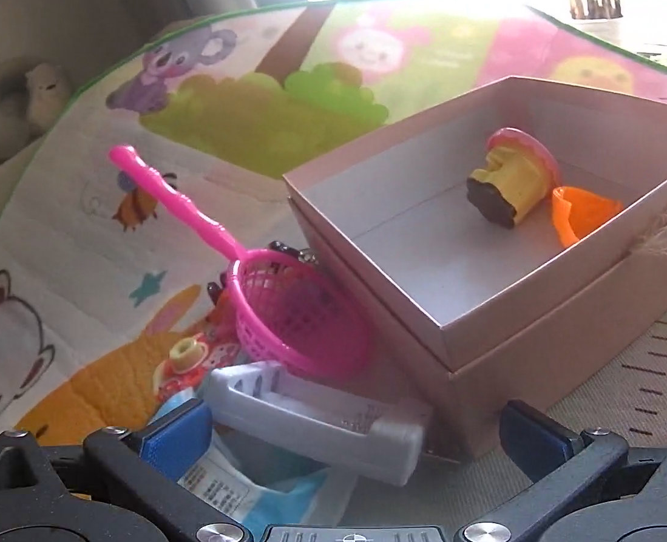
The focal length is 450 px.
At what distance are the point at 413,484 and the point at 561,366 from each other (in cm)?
7.1

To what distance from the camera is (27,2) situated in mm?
880

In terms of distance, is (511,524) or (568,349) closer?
(511,524)

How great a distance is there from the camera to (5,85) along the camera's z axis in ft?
2.864

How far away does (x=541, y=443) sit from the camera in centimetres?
10.2

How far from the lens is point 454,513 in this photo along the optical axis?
14.2 cm

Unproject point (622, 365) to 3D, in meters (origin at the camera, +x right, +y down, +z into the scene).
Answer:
(0.122, 0.039, 0.161)

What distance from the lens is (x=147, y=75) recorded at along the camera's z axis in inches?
19.25

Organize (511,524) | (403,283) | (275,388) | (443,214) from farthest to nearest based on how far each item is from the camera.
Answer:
(443,214) → (403,283) → (275,388) → (511,524)

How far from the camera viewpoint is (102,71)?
106.0cm

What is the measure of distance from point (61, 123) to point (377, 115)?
0.435 meters

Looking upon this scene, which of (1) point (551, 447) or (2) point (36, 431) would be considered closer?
(1) point (551, 447)

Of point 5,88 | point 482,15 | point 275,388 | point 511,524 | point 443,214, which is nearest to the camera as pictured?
point 511,524

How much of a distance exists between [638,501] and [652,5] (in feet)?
6.477

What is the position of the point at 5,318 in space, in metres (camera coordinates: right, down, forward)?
(-0.419, 0.055, 0.466)

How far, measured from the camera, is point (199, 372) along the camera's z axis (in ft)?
0.760

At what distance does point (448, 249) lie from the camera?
0.890 feet

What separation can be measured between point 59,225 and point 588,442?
0.553 metres

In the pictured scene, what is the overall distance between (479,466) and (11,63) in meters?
1.335

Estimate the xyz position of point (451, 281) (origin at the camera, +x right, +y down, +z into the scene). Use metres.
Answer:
(0.065, 0.005, 0.246)

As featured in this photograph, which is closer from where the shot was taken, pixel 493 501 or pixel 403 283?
pixel 493 501

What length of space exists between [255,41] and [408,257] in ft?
1.146

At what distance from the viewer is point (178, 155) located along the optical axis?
0.453m
